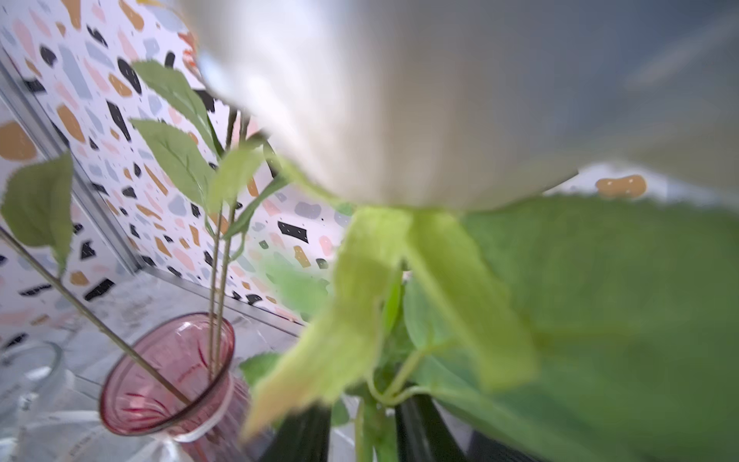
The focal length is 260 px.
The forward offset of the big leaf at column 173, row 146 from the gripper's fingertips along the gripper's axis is 169 mm.
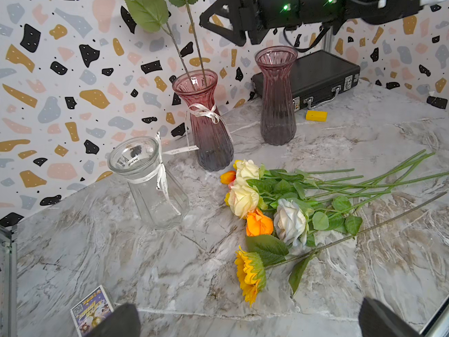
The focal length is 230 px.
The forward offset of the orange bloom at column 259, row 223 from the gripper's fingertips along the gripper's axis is 305 mm.
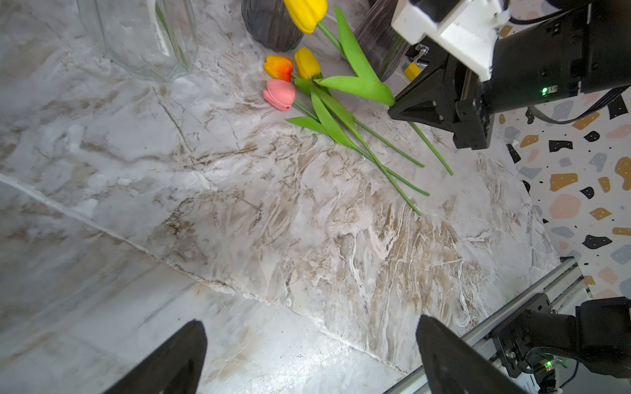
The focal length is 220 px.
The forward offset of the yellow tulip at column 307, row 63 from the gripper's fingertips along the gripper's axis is 309 mm.
